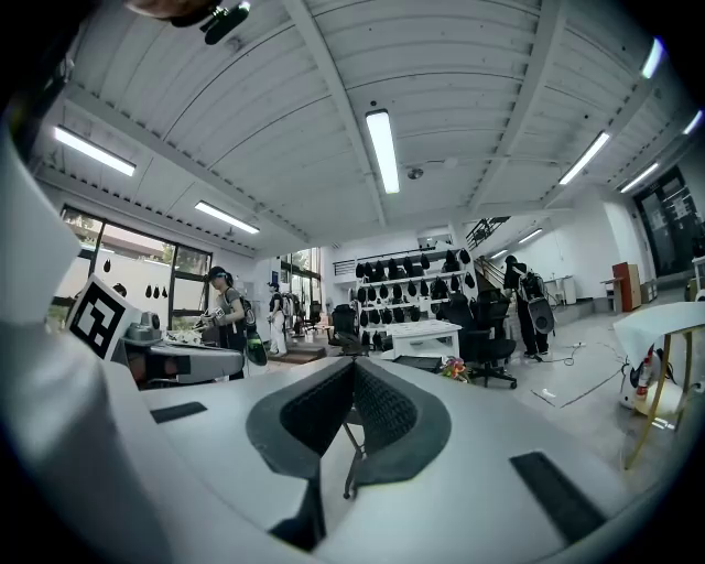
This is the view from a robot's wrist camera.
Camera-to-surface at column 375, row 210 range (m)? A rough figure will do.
around 3.3 m
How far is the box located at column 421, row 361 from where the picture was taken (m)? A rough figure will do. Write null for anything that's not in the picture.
around 0.8 m
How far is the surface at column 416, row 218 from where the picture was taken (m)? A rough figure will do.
around 3.4 m
